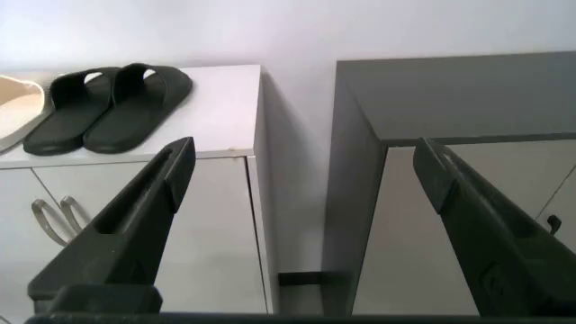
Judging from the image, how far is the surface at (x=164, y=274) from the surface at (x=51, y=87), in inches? Roughly 13.0in in a straight line.
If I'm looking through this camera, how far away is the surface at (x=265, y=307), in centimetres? Maybe 56.9cm.
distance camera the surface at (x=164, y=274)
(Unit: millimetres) Around 495mm.
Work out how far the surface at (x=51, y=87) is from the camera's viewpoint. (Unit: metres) It's roughly 0.409m from the lens.
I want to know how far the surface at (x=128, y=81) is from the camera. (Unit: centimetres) That's 45.2cm.
